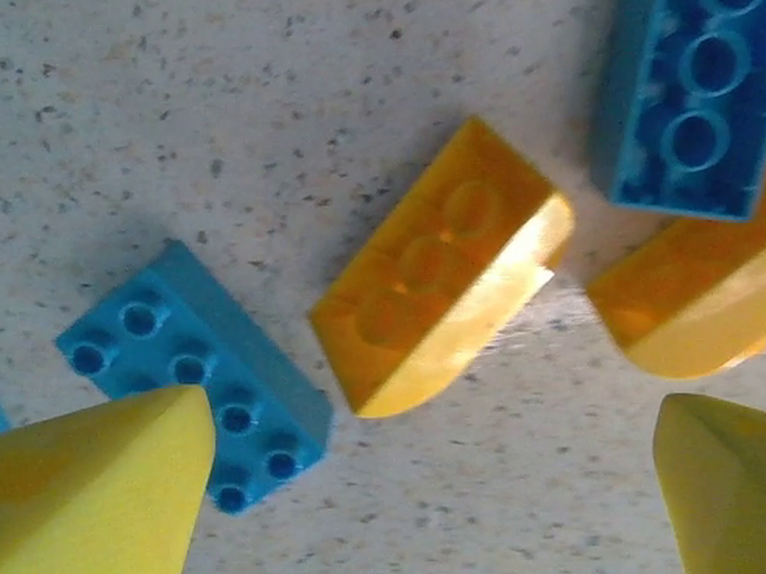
> In this frame rotated by 180 degrees, is the large blue brick seen at (169,326) to the right or left of the yellow-orange plastic brick seen at (699,301)?
Right.
> With a horizontal ruler's zero at the left edge of the photo, which has the larger reading, the large blue brick seen at (169,326) or the small yellow lego seen at (464,251)?
The small yellow lego.
> Suppose a bug flipped the camera feed horizontally. Would the small yellow lego seen at (464,251) then show up to the left or right of the yellow-orange plastic brick seen at (699,301)?
Right.
